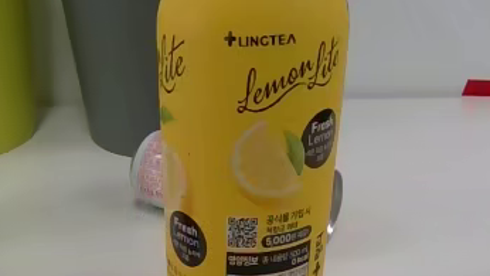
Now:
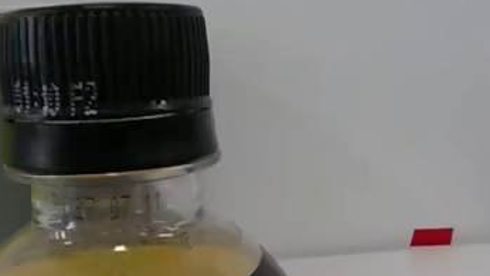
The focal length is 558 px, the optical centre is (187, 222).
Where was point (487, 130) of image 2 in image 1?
out of view
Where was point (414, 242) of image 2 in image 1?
[466, 92]
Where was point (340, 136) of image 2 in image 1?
out of view
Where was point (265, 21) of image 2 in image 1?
out of view
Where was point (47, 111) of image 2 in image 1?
out of view
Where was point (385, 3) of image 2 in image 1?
out of view
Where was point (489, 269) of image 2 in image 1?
out of view
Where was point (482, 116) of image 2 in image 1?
out of view
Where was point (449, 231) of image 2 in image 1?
out of view
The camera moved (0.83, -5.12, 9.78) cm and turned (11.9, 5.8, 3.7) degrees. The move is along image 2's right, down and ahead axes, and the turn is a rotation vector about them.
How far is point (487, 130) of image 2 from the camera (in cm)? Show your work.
Same point in image 1: out of view, so can't triangulate
Estimated depth ≈ 54.1 cm
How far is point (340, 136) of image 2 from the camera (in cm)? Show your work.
Same point in image 1: out of view, so can't triangulate
Estimated depth ≈ 52.2 cm
